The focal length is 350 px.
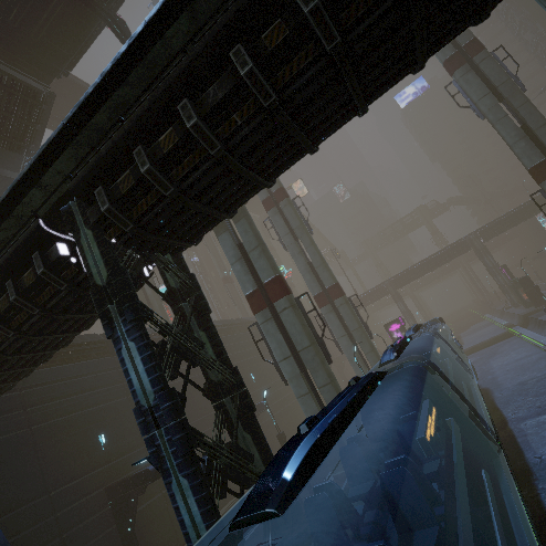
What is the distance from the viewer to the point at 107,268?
8069 mm

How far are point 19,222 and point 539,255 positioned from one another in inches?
3325

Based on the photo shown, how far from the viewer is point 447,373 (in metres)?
16.2

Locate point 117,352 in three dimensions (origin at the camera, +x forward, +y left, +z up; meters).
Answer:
(7.80, 3.53, -1.81)

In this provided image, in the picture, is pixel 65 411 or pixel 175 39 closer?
pixel 175 39

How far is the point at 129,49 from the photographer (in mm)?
6350

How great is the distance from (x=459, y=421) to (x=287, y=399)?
3118cm

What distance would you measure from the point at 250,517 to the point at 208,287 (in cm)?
5453

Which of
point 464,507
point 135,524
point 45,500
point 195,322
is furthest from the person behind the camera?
point 135,524

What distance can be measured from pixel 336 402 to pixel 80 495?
57.3 ft

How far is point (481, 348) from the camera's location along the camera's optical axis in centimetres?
4080

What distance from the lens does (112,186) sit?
7.65 m

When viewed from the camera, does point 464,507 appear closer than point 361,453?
Yes

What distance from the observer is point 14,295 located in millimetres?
8782

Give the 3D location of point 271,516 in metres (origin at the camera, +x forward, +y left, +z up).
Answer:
(2.92, 0.02, -2.07)

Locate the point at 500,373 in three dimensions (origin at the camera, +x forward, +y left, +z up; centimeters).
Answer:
(2768, -1736, -775)

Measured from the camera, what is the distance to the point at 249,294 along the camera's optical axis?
17.5m

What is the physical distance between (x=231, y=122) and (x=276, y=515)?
6.22m

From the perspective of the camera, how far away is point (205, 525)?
6.54 metres

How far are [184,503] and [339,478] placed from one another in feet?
34.2

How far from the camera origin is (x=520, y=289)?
46.0 metres

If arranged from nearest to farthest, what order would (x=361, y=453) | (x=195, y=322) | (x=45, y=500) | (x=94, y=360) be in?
1. (x=361, y=453)
2. (x=195, y=322)
3. (x=45, y=500)
4. (x=94, y=360)

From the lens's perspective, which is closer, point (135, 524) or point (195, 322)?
point (195, 322)
